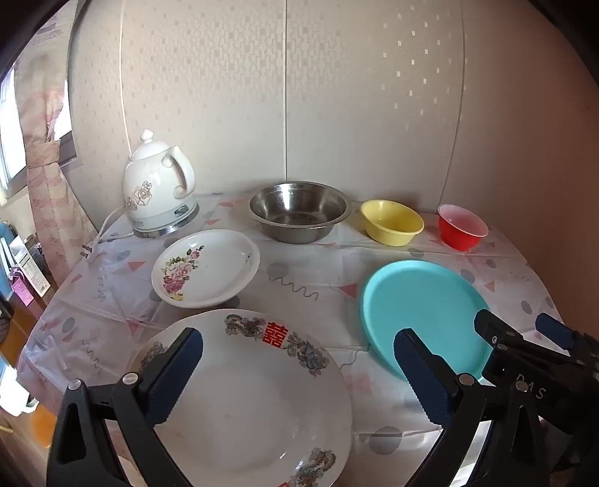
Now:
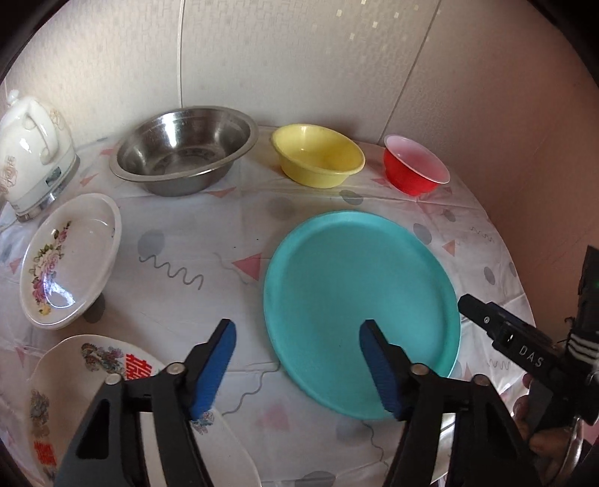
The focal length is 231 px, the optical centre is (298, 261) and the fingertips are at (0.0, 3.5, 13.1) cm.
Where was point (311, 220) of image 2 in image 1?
[389, 265]
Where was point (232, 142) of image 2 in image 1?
[332, 212]
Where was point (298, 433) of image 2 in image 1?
[377, 397]
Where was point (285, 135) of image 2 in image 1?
[368, 207]
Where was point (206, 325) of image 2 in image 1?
[321, 321]
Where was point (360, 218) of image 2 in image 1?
[423, 265]
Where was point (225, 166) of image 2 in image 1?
[330, 227]
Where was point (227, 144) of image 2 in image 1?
[328, 213]
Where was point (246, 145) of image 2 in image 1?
[344, 214]
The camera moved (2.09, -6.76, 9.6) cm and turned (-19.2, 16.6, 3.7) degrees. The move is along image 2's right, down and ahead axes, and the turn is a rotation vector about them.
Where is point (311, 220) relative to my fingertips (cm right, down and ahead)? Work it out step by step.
Match in image 1: (389, 265)
Lens distortion: small
Without the rotation = (389, 265) rotated by (19.2, -16.6, -3.7) degrees = (318, 183)
Disparity in y = 183 - 220 = -37 px
Pixels from centre = 183 - 261 = -78 px
Depth = (focal length · move down - pixels from centre · move ahead) / disparity = (231 · (-6.76) - (-78) · 9.6) / (-37) = (-1561.56 - (-748.8)) / (-37) = -812.76 / (-37) = 22.0 cm
Right of the camera = (x - centre x) · depth / focal length = (311 - 298) · 22.0 / 231 = 1.2 cm
Down from the camera = (y - centre y) · depth / focal length = (220 - 261) · 22.0 / 231 = -3.9 cm
Offset = (right, down, depth) - fingertips = (1.2, -3.9, 22.0) - (0.0, 3.5, 13.1) = (1.2, -7.4, 8.9) cm
Between the fingers? no
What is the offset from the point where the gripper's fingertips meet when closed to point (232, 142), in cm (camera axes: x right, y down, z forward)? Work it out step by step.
Match in image 1: (332, 212)
Lens distortion: too large to triangulate
Depth by eye ≈ 25.2 cm
Right of the camera ≈ -8.2 cm
Down from the camera ≈ -14.8 cm
Offset = (right, down, depth) - fingertips = (-8.2, -14.8, 25.2) - (0.0, 3.5, 13.1) = (-8.2, -18.3, 12.1) cm
Between the fingers? no
